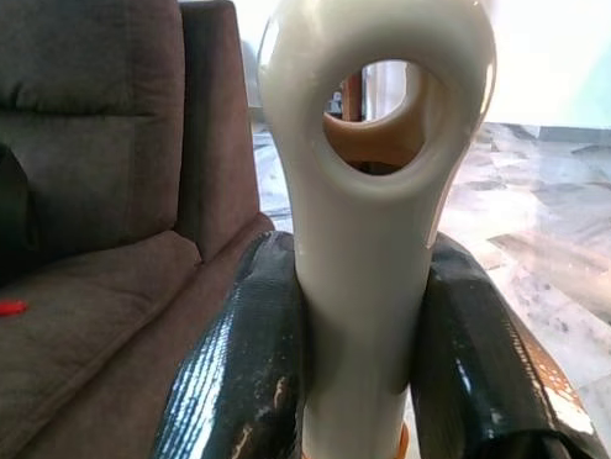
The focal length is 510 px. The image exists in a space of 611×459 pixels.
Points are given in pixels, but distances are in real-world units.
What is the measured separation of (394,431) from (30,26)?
2.346ft

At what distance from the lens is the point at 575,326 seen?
4.035 feet

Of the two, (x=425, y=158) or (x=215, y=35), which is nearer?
(x=425, y=158)

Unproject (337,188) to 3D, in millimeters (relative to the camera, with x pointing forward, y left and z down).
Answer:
(62, -4, -5)

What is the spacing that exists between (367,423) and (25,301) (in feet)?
1.922

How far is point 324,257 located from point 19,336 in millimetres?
559

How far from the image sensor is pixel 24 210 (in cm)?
56.0

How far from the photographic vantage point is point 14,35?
0.650m

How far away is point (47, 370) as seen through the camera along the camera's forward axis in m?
0.511

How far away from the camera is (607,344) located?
3.828ft

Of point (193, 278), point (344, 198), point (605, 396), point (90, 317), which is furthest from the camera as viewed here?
point (605, 396)

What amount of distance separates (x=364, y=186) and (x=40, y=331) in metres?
0.569

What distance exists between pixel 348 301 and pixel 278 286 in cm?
1.1

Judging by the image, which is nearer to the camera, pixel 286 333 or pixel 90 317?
pixel 286 333

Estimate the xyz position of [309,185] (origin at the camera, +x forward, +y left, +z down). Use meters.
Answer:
(0.064, 0.000, -0.006)

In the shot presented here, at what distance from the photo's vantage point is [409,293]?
0.234ft

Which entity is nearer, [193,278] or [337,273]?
[337,273]

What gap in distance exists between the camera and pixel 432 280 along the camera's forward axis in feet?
0.259

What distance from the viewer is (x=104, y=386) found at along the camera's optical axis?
56.6 centimetres

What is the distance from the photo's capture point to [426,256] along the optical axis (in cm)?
7.1

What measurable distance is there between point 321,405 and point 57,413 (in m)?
0.516

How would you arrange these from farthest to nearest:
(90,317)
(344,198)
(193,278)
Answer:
(193,278), (90,317), (344,198)

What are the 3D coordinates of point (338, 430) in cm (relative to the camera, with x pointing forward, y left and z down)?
(9.0, -0.6, 3.6)
